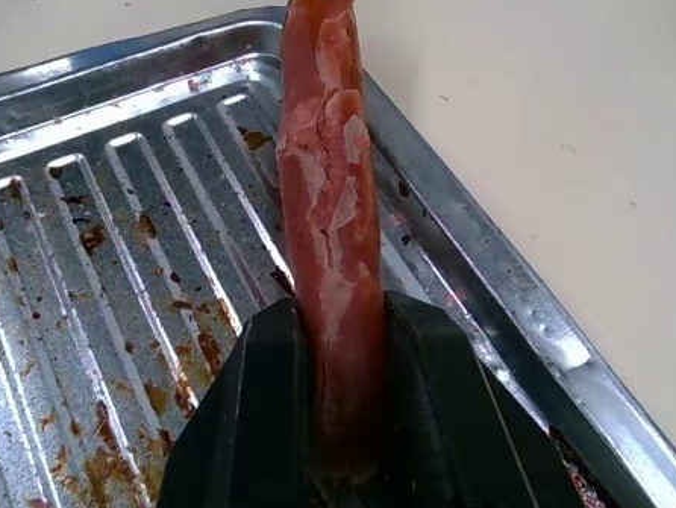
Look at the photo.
(1) Give me the range from the camera to the spot at pixel x=76, y=411.
Solution: 10.4 centimeters
(2) Which one's further back, the spot at pixel x=26, y=479 or the spot at pixel x=88, y=220?
Solution: the spot at pixel x=88, y=220
(3) Is the spot at pixel x=437, y=244 farther from the camera than the reddish-pink sausage @ x=331, y=159, or is it the other way around?
Solution: the spot at pixel x=437, y=244
(4) Depth reading at the spot at pixel x=359, y=228?
Solution: 9.4 centimeters
